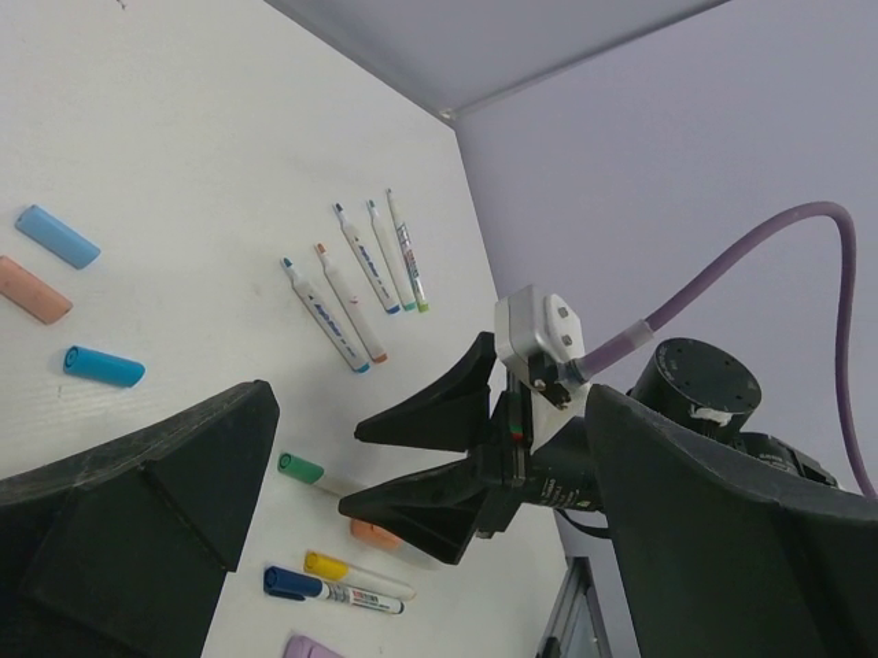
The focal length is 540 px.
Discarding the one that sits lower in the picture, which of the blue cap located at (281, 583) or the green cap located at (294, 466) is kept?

the green cap

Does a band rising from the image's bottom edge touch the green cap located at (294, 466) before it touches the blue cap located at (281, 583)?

no

